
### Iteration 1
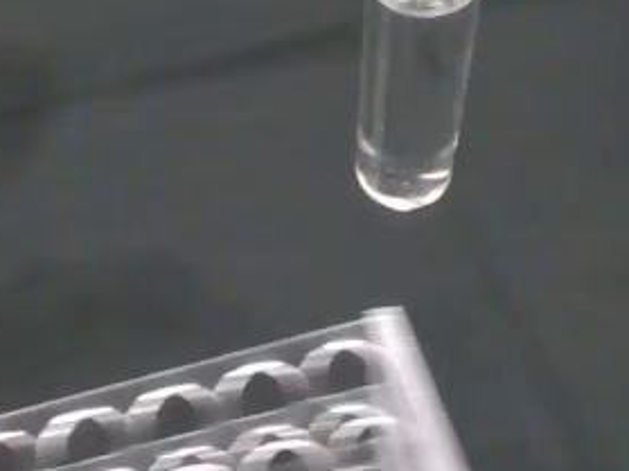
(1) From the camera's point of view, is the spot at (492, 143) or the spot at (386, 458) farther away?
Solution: Probably the spot at (492, 143).

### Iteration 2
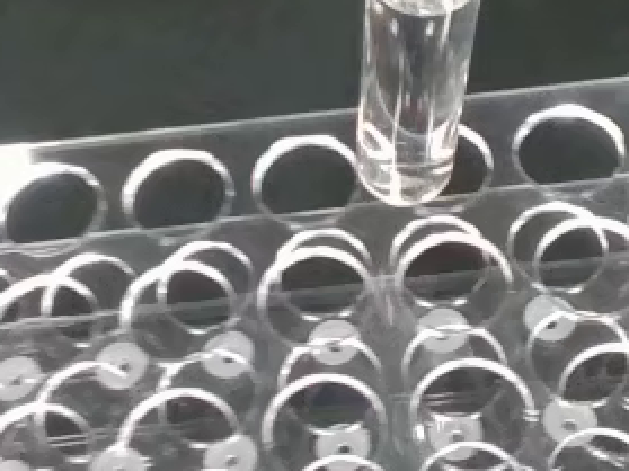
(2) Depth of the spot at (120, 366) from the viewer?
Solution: It's roughly 30.1 cm from the lens.

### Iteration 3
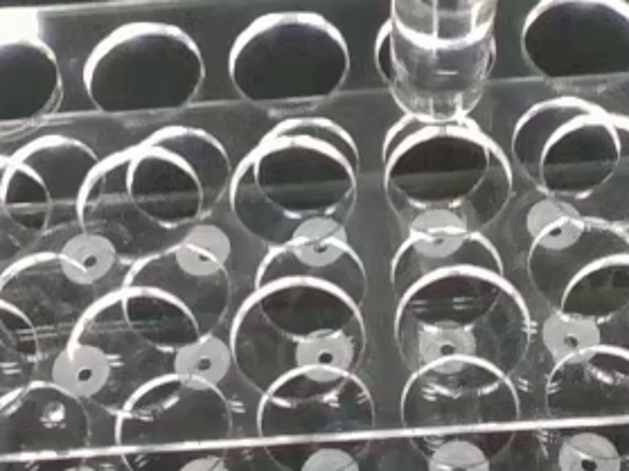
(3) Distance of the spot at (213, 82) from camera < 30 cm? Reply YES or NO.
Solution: YES
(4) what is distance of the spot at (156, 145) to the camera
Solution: It's 22.1 cm away.
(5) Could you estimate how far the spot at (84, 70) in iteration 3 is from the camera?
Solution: Approximately 22.5 cm.

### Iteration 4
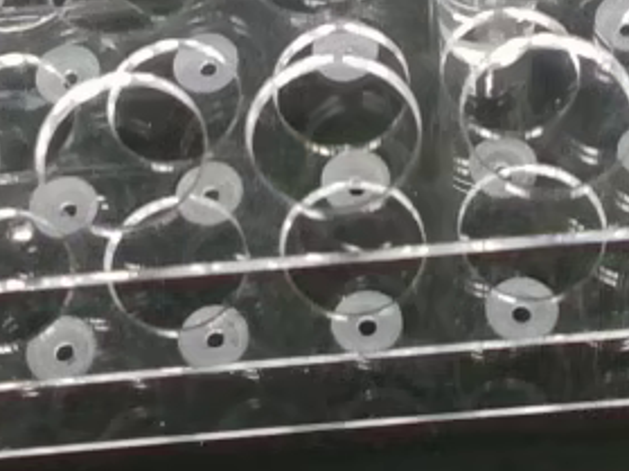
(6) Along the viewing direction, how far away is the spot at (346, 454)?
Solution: Close to 21.1 cm.
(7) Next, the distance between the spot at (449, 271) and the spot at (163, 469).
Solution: Close to 5.4 cm.
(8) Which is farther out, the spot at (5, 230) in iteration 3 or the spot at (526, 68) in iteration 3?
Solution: Looks like the spot at (5, 230) in iteration 3.
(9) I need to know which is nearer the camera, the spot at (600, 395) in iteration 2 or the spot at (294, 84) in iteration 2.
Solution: Looks like the spot at (600, 395) in iteration 2.
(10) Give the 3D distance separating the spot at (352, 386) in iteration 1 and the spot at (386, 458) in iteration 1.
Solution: Close to 2.9 cm.
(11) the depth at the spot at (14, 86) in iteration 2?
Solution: 35.7 cm or so.
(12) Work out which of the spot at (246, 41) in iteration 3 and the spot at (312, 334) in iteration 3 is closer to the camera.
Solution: The spot at (246, 41) in iteration 3 is in front.
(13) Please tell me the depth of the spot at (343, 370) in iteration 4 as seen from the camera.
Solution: It's 21.6 cm away.
